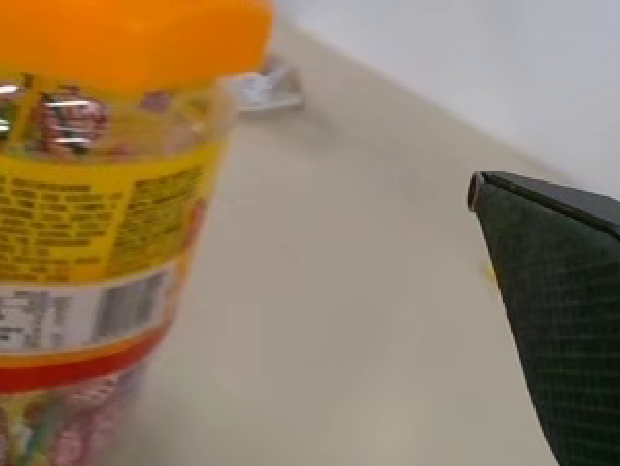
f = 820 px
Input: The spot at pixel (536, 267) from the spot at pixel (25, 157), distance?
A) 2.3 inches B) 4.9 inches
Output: B
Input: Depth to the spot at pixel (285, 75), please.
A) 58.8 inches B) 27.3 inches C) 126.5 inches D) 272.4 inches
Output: B
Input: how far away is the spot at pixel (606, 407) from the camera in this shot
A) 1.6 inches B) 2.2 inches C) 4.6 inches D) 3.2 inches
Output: D
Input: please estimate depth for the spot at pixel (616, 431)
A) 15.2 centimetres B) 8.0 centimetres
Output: B
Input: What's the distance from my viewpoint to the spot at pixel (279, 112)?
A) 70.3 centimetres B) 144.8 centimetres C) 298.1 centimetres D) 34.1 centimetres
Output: A
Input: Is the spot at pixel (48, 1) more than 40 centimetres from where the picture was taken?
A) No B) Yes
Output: A
